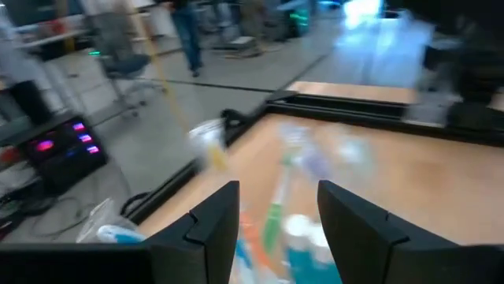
[request] Is the white cap at (296, 224) right of the gripper or left of it?
[reply] right
[request] How far from the camera would you say the white cap at (296, 224) is? Give it in millimeters. Digits only.
[reply] 209
[request] which way in the cam pic up or down so the jaws face the toothbrush at (273, 221)
[reply] down
